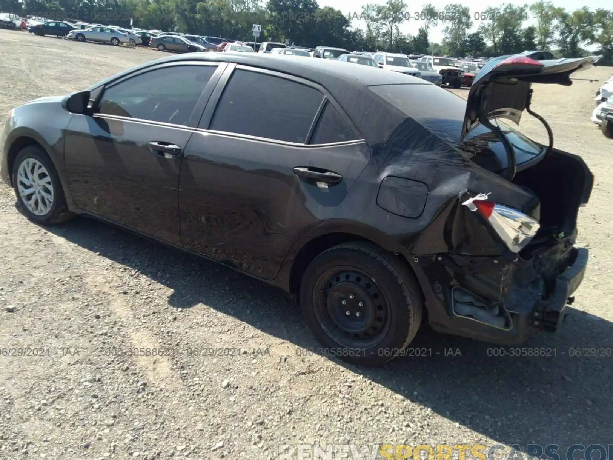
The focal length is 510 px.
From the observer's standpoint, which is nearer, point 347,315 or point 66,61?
point 347,315

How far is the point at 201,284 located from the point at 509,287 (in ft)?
7.19

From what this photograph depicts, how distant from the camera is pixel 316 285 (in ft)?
10.3

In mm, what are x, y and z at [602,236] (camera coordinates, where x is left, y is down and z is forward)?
(-3182, 62, 5590)

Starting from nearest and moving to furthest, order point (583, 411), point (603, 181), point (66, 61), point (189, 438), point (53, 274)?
1. point (189, 438)
2. point (583, 411)
3. point (53, 274)
4. point (603, 181)
5. point (66, 61)

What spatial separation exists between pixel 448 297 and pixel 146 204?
89.6 inches

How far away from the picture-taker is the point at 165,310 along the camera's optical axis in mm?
3490

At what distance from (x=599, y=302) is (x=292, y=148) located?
2.84m

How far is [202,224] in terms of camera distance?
11.5 ft

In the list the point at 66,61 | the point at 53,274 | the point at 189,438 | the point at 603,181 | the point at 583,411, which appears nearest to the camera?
the point at 189,438

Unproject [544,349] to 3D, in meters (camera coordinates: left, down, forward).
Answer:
(-1.59, 0.80, 3.48)

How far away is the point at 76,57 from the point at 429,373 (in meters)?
26.2

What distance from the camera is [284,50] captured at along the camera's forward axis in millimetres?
25008

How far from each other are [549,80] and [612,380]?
1.88 meters

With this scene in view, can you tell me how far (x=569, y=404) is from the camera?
9.77 ft

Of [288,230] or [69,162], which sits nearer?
[288,230]

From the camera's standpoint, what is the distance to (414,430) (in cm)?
268

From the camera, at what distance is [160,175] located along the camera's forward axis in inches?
143

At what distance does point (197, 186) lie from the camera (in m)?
3.45

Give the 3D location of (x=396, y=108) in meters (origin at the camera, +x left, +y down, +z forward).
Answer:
(-0.53, -0.73, 3.03)

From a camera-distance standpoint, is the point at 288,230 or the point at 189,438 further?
the point at 288,230

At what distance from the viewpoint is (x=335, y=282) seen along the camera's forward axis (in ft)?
10.1

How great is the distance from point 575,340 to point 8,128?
197 inches
